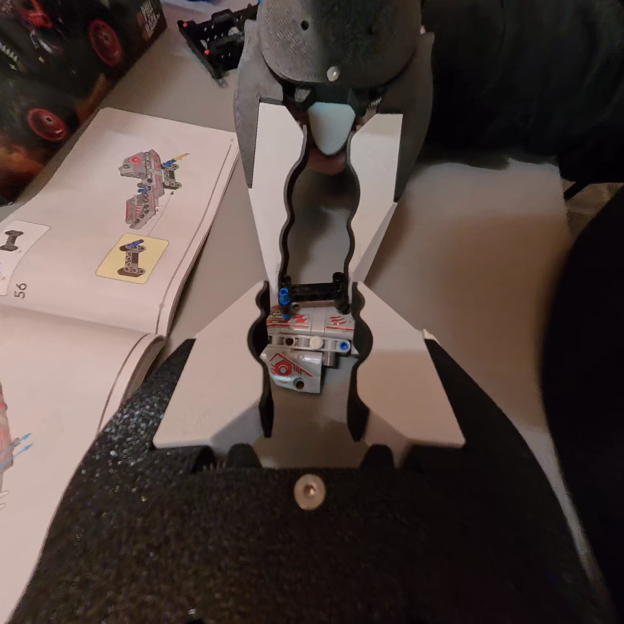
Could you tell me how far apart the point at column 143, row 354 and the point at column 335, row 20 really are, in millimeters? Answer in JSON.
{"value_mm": 190}
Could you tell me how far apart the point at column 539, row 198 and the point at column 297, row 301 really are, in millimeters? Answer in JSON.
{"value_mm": 254}
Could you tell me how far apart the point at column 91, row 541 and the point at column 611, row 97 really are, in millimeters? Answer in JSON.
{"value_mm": 386}
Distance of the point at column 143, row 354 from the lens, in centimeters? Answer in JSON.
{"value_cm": 14.7}
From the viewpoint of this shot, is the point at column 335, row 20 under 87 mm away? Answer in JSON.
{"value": false}
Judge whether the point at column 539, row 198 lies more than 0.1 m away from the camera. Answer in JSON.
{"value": true}
